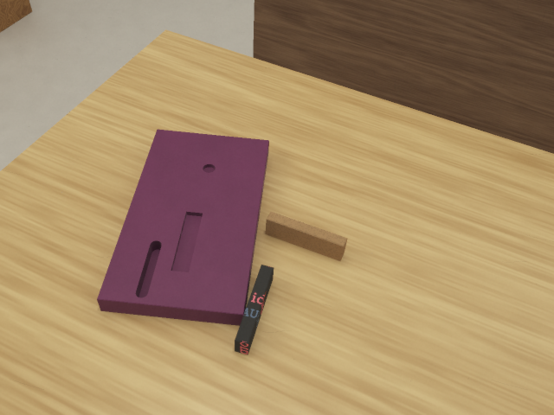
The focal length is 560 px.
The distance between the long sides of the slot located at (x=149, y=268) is 1 cm.
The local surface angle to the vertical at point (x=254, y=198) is 89°.
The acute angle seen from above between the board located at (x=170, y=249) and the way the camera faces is 2°.
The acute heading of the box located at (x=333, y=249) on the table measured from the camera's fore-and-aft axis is 71°.
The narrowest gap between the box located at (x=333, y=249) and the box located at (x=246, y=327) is 4 cm.
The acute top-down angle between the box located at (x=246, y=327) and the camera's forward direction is 12°.
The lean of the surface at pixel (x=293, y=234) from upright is 0°.
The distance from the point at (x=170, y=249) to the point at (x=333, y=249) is 14 cm.
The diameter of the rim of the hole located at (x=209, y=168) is 1 cm.
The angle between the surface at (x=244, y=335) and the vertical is 89°.
